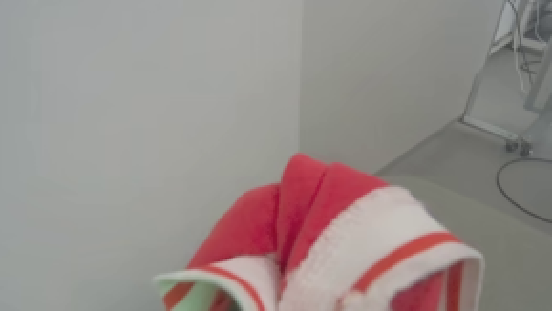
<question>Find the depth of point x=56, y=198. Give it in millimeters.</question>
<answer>421 mm</answer>
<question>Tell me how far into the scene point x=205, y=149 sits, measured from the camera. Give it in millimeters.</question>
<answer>552 mm</answer>
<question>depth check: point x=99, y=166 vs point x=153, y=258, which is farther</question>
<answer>point x=153, y=258</answer>
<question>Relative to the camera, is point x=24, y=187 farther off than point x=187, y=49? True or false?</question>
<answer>false</answer>
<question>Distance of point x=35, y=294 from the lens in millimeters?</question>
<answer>435 mm</answer>
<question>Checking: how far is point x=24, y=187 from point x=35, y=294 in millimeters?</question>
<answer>132 mm</answer>
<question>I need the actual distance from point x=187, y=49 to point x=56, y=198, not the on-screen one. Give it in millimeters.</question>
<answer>217 mm</answer>
